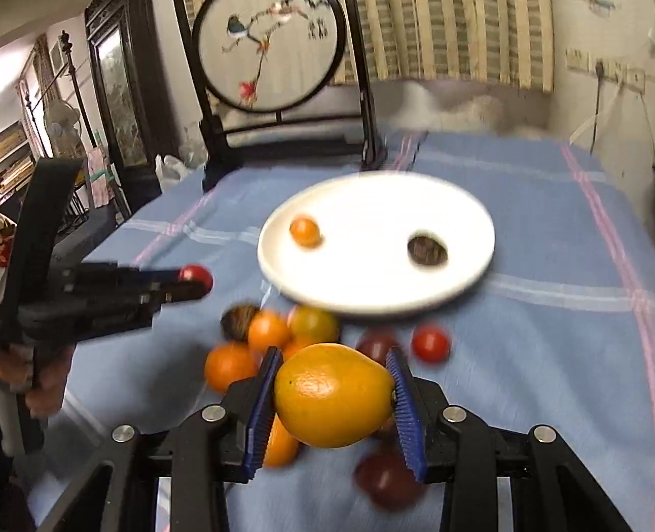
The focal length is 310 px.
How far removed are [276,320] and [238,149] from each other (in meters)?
0.491

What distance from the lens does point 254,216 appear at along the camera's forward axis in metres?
0.461

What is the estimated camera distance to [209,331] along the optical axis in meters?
0.292

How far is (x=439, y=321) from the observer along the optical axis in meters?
0.256

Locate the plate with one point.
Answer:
[465,265]

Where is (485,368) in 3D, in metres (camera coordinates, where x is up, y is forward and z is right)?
(-0.079, 0.209, 0.122)

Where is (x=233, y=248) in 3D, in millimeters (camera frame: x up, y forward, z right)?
(24, 399, -124)

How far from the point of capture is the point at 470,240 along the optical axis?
30.8cm

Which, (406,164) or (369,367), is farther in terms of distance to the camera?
(406,164)

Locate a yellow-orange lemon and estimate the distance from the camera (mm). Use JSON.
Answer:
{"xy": [334, 394], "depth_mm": 89}

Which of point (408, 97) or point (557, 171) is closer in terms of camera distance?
point (557, 171)

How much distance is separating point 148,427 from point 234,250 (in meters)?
0.244

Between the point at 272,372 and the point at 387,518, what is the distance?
0.437 ft

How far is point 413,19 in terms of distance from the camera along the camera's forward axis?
78.0 cm

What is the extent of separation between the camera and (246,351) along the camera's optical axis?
226mm

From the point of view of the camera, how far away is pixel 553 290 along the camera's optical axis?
0.813 ft

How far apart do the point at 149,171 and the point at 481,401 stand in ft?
6.142

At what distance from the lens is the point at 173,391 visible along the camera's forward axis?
0.239 m

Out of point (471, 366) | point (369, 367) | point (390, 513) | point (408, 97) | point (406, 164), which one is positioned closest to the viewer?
point (369, 367)
